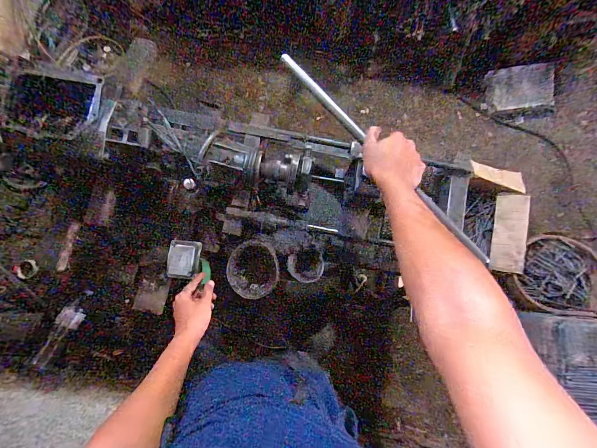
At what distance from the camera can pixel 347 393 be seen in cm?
55.9

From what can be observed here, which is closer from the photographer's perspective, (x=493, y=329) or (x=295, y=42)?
(x=493, y=329)

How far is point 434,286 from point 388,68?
136.7 cm

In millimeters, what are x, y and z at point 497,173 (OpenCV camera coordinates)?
(827, -210, 1312)

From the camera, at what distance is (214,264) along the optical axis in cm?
70.6

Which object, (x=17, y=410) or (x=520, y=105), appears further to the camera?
(x=520, y=105)

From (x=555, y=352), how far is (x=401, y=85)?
118.1cm

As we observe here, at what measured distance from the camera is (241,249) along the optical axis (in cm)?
69.7

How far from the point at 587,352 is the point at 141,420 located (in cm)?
121.6

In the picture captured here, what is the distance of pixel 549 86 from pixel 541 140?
236 mm

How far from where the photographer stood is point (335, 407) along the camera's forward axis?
1.762 ft

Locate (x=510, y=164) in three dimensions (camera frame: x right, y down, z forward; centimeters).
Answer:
(98.4, -27.6, 146.4)

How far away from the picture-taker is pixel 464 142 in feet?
4.854

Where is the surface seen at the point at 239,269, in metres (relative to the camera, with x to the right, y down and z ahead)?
(-0.131, 0.101, 0.698)

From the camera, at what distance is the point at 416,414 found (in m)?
0.489

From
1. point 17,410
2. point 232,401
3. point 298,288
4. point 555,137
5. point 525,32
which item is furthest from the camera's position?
point 555,137

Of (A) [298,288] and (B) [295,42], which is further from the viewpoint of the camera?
(B) [295,42]

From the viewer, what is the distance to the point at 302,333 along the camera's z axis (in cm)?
65.4

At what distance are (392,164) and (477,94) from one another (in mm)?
1312

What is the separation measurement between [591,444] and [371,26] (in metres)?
1.543

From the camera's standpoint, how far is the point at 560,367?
3.164 feet

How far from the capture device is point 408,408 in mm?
504

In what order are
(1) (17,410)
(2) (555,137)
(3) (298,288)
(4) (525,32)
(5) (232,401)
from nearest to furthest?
(5) (232,401) → (3) (298,288) → (1) (17,410) → (4) (525,32) → (2) (555,137)
